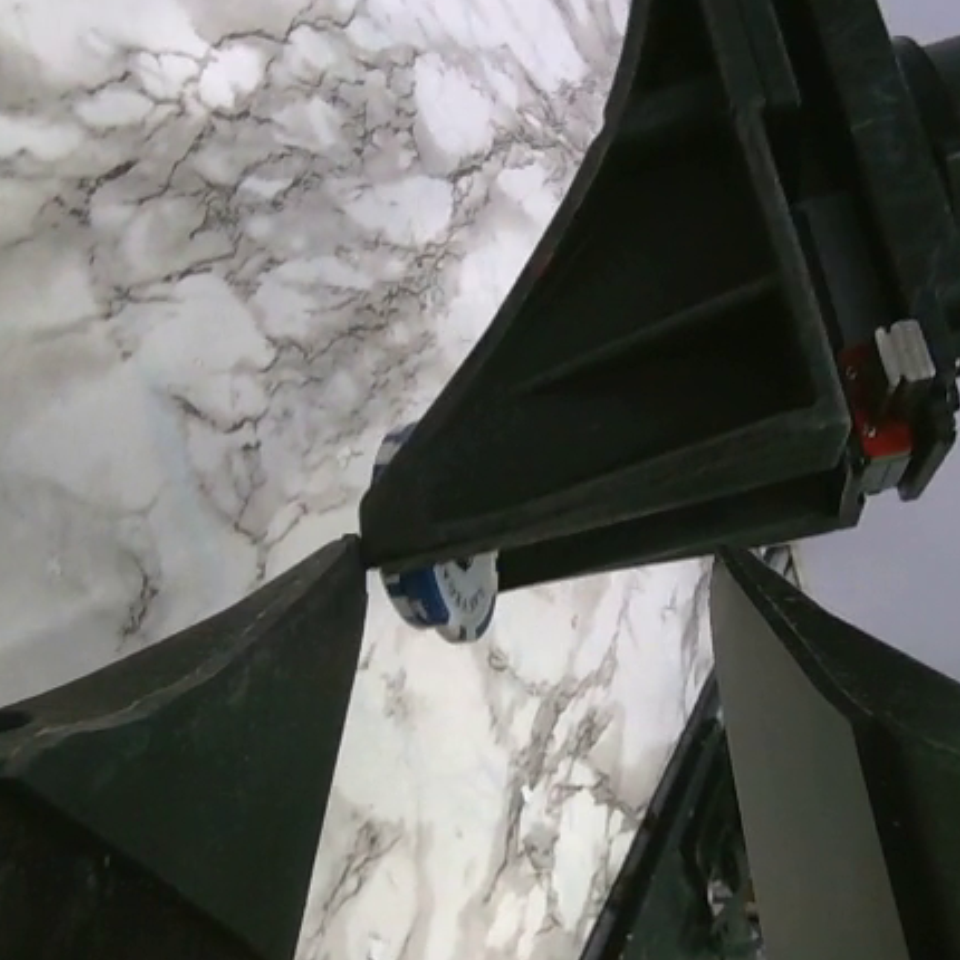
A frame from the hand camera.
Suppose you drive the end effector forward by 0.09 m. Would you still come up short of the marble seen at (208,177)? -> yes
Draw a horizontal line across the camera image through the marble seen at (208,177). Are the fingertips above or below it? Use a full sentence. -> In the camera image, the fingertips are below the marble seen at (208,177).
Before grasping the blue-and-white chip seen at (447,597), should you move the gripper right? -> no
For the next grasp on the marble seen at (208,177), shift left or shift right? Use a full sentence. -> Measured against the claw, the marble seen at (208,177) lies left.
